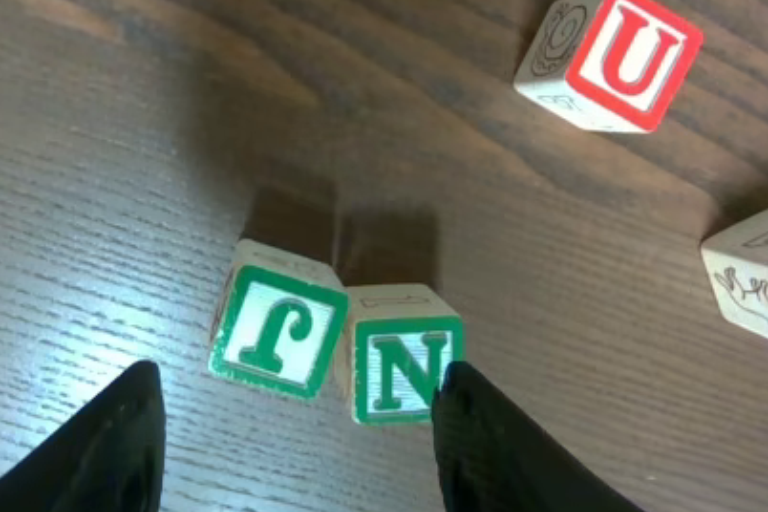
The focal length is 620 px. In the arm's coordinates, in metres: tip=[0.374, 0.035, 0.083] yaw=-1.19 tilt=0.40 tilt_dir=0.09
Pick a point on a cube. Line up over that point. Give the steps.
Cube: at (279, 320)
Going straight down, the gripper lands at: (260, 294)
Offset right in the picture ≈ 0.005 m
Offset up in the picture ≈ -0.006 m
Picture right, in the arm's axes = (cos(yaw), sin(yaw)) = (cos(-1.19), sin(-1.19)) = (0.372, -0.928)
Picture up, in the arm's axes = (-sin(yaw), cos(yaw)) = (0.928, 0.372)
Move = offset right × picture right + offset up × picture up = 0.005 × (0.372, -0.928) + (-0.006) × (0.928, 0.372) = (-0.004, -0.007) m
Goal = tip + move = (0.374, 0.035) + (-0.004, -0.007) = (0.370, 0.028) m
Distance to move = √((-0.004)² + (-0.007)²) = 0.008 m
Lined up before the move (within 0.02 m)? 0.008 < 0.02, so yes
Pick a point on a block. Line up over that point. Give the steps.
Block: at (616, 46)
Going straight down, the gripper lands at: (260, 294)
Offset right in the picture ≈ 0.091 m
Offset up in the picture ≈ 0.064 m
Picture right, in the arm's axes = (cos(yaw), sin(yaw)) = (cos(-1.19), sin(-1.19)) = (0.372, -0.928)
Picture up, in the arm's axes = (-sin(yaw), cos(yaw)) = (0.928, 0.372)
Move = offset right × picture right + offset up × picture up = 0.091 × (0.372, -0.928) + 0.064 × (0.928, 0.372) = (0.093, -0.061) m
Goal = tip + move = (0.374, 0.035) + (0.093, -0.061) = (0.467, -0.026) m
Distance to move = √(0.093² + (-0.061)²) = 0.111 m
Lined up before the move (within 0.02 m)? 0.111 ≥ 0.02, so no
